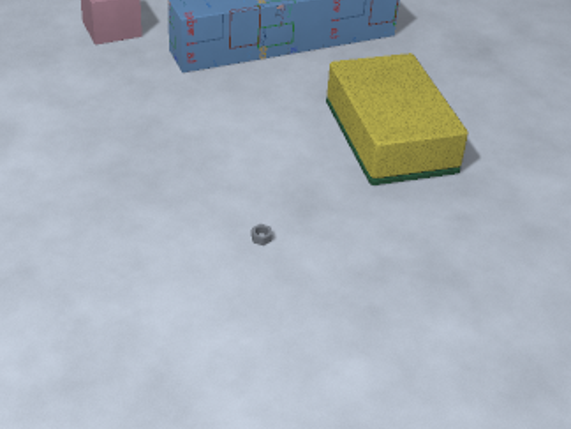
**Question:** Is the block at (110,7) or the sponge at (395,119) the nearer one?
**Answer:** The sponge is closest.

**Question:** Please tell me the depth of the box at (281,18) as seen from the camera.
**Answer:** Roughly 77.2 centimetres from the viewpoint.

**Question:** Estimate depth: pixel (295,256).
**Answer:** Close to 61.5 centimetres.

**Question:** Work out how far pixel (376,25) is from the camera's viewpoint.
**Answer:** It's roughly 81.7 centimetres from the lens.

